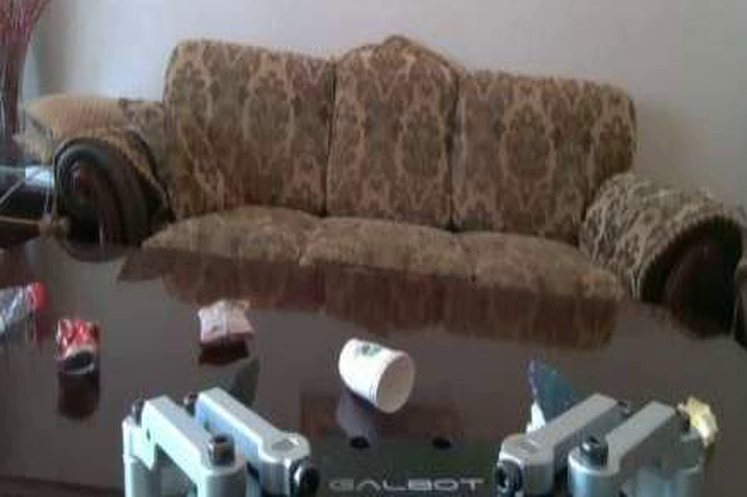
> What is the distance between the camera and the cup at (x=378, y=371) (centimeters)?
79.4 cm.
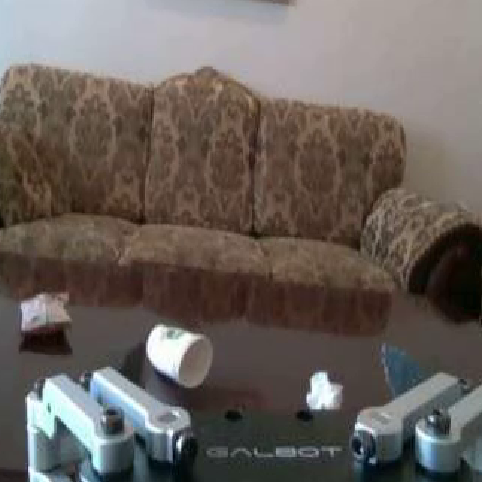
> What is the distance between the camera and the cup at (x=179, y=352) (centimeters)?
79.3 cm.
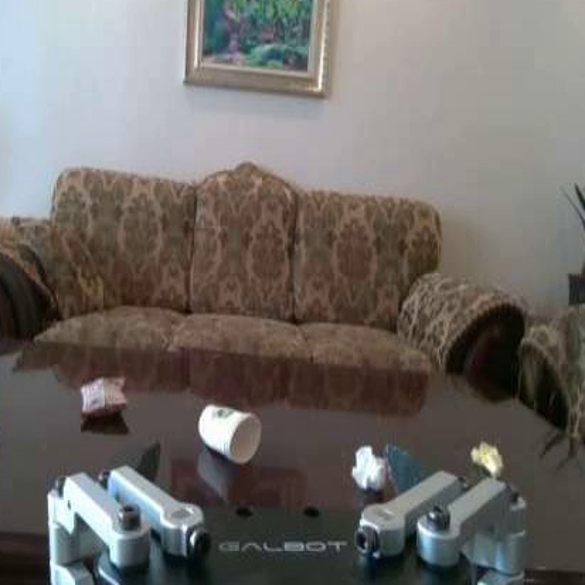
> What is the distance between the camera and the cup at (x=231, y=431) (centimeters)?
79.6 cm.
